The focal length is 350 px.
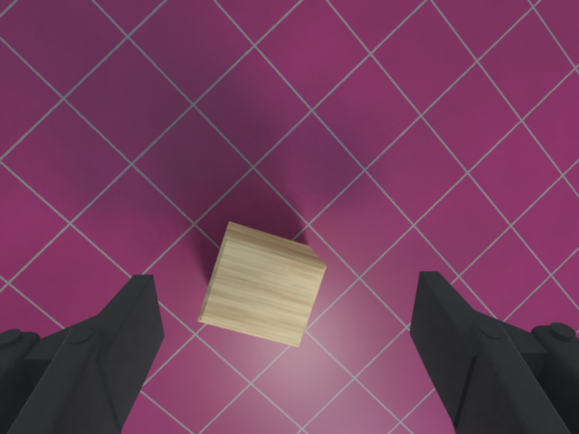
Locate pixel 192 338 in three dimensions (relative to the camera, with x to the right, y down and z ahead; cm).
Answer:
(-4.6, 5.7, 16.5)

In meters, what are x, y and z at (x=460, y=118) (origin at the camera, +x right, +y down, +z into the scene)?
(0.082, -0.047, 0.168)

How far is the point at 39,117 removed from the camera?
0.145 m

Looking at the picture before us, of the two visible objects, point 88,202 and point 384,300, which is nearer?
point 88,202

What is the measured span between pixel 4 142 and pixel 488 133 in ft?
0.710

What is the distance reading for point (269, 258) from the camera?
4.91 inches

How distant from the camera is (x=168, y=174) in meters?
0.154

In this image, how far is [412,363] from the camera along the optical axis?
0.594 ft

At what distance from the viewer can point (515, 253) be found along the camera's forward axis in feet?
0.593

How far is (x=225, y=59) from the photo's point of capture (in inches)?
5.96

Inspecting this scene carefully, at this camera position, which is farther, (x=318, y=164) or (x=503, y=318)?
(x=503, y=318)

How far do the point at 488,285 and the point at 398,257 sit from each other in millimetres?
52

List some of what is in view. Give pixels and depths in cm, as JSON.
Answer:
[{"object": "block", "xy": [262, 286], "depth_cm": 12.6}]

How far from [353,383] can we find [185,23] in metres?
0.185

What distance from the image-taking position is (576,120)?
17.6cm

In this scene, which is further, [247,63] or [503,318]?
[503,318]

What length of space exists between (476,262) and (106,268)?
7.01 inches

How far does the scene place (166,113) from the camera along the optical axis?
151mm
